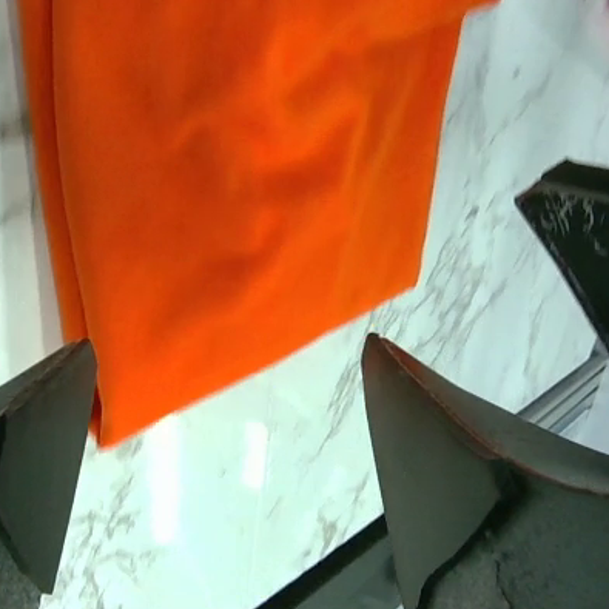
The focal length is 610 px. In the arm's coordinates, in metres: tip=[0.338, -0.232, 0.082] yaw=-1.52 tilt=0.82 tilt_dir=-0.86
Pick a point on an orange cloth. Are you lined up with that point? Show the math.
Orange cloth: pixel (239, 65)
Going straight down, the gripper lands at: (124, 289)
Offset right in the picture ≈ 0.042 m
Offset up in the picture ≈ 0.062 m
Picture right, in the arm's axes = (cos(yaw), sin(yaw)) = (cos(-1.52), sin(-1.52)) = (0.051, -0.999)
Picture up, in the arm's axes = (-sin(yaw), cos(yaw)) = (0.999, 0.051)
Move = offset right × picture right + offset up × picture up = 0.042 × (0.051, -0.999) + 0.062 × (0.999, 0.051) = (0.064, -0.039) m
New position = tip + move = (0.338, -0.232) + (0.064, -0.039) = (0.402, -0.271) m
Distance to move = √(0.064² + (-0.039)²) = 0.075 m
Lined up (within 0.02 m)? 0.075 ≥ 0.02, so no
